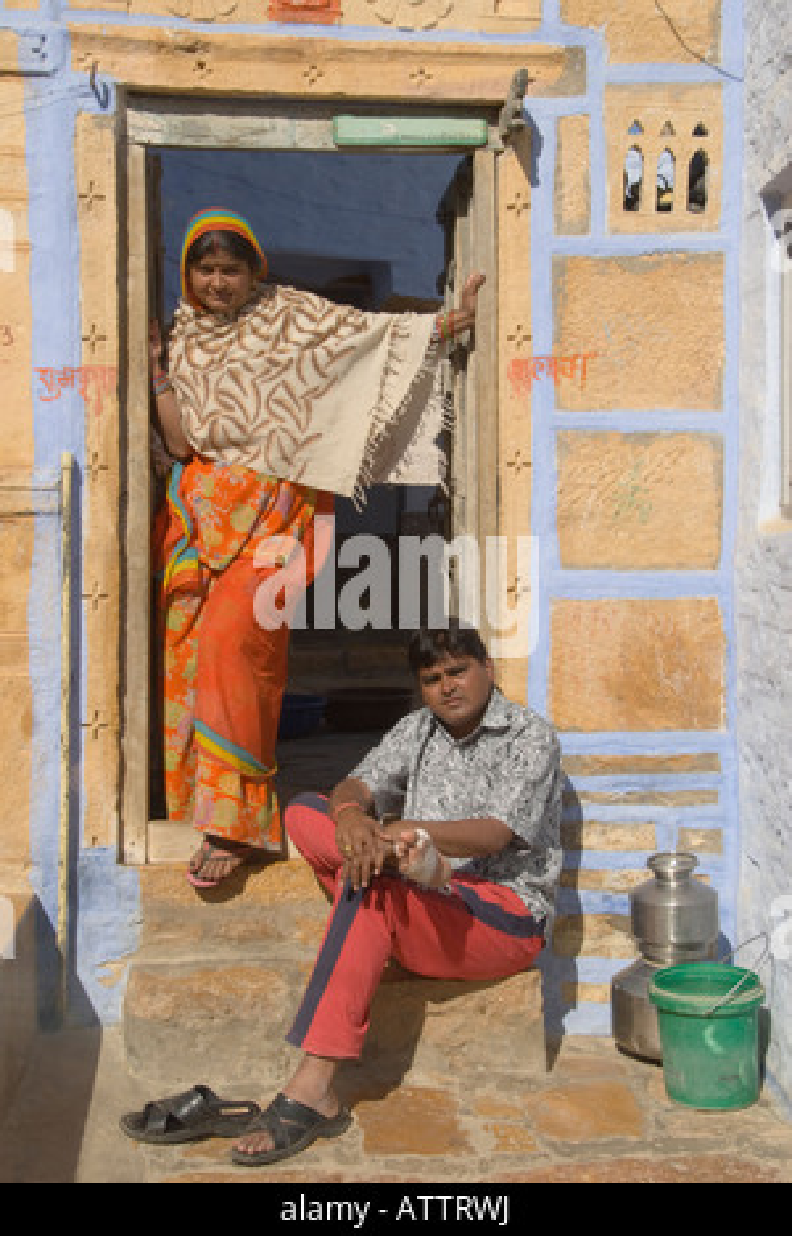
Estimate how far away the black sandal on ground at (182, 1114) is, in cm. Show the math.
Endpoints: (120, 1122), (260, 1107)
Physical span ≈ 35.2 cm
Span in the image = √((260 - 120)² + (1122 - 1107)²) = 141 px
Focal length ≈ 1430 px
Distance from the camera = focal length · physical span / span in the image = 1430 · 35.2 / 141 = 357.0 cm
